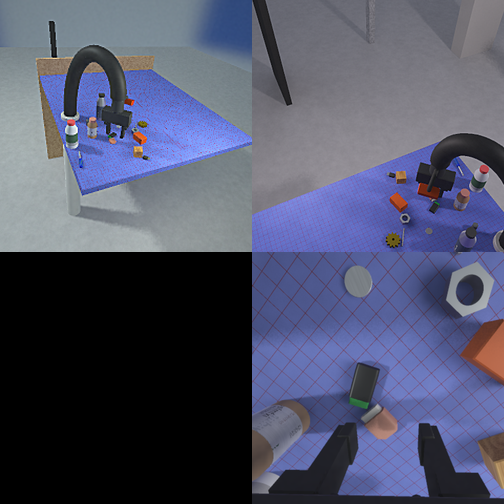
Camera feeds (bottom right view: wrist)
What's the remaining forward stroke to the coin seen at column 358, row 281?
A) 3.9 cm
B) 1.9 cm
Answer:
A) 3.9 cm
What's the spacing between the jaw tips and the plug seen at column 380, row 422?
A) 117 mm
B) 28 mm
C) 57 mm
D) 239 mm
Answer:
B) 28 mm
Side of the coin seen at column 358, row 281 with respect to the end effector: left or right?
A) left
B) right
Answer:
A) left
